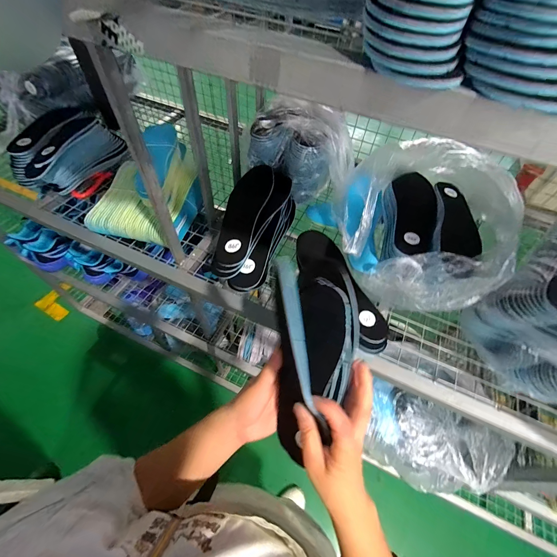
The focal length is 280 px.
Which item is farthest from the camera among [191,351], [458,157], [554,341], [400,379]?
[191,351]

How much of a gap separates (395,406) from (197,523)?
0.573 m

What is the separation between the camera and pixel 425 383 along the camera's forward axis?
0.435 m

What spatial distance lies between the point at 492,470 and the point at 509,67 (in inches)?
28.78

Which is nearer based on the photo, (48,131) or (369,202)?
(369,202)

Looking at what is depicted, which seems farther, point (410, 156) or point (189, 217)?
point (189, 217)

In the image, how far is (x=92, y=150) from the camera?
0.630 meters

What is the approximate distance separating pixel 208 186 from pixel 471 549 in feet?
4.905

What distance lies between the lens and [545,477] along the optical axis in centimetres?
50.4

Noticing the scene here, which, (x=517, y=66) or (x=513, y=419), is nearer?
(x=517, y=66)

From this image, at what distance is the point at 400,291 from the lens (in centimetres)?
48.7

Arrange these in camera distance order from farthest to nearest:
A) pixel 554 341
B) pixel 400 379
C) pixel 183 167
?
pixel 183 167
pixel 400 379
pixel 554 341

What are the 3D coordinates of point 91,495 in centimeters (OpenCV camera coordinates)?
(-17.3, 20.1, 26.0)

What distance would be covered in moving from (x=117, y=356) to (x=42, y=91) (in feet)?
3.342

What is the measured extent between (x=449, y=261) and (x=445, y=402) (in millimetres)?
215

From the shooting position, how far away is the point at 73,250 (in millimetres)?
873

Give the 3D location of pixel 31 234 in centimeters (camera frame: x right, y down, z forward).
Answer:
(-80.1, -14.2, 91.2)

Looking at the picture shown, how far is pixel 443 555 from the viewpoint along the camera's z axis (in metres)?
1.021

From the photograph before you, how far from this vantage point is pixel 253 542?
0.245m

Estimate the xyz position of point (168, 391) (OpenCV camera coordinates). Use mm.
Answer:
(-485, 496, 1234)

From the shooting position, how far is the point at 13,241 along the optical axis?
89.6 cm

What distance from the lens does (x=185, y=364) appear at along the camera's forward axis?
3.748ft

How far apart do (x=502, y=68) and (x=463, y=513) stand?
1.460m
